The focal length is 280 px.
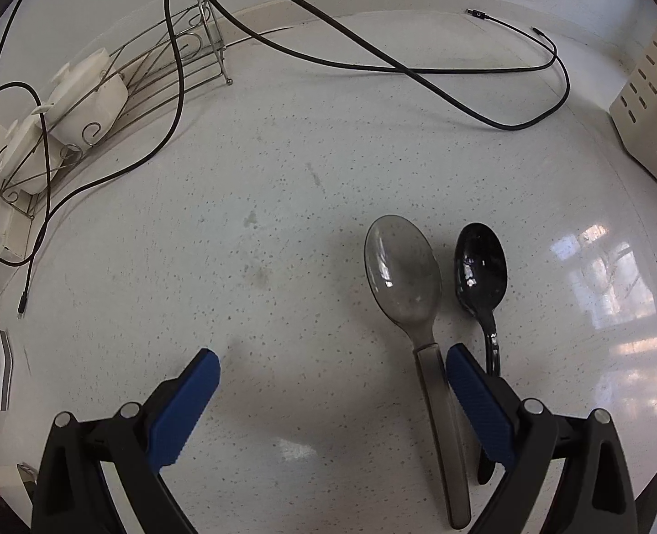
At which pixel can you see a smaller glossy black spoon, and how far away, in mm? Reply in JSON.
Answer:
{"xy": [480, 272], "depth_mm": 111}

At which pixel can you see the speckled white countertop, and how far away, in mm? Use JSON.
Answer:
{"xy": [270, 205], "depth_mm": 148}

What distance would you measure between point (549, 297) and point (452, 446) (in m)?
0.092

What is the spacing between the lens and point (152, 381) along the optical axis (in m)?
0.125

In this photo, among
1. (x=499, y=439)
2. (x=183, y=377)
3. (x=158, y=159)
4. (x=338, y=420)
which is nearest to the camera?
(x=499, y=439)

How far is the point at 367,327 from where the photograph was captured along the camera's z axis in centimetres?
12.3

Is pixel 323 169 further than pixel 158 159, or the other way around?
pixel 158 159

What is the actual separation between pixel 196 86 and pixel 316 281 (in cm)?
22.0

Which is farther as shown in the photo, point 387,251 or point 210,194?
point 210,194

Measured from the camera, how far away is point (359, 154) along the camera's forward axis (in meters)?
0.153

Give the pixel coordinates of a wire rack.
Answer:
(156, 68)

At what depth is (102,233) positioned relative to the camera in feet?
0.532

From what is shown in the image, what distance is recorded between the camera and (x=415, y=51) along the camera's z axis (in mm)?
188

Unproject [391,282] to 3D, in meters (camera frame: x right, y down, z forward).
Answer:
(0.027, 0.007, 0.117)

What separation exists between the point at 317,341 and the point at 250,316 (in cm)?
3.5

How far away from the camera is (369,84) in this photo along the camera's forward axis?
0.175 metres

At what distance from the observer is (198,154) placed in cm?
17.0

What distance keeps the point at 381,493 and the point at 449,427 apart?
0.046 meters

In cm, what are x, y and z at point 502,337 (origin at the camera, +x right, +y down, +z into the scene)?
(8.4, 3.3, 11.3)

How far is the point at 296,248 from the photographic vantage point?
0.139 m

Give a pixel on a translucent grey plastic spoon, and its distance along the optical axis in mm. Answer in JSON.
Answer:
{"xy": [413, 314], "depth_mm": 114}
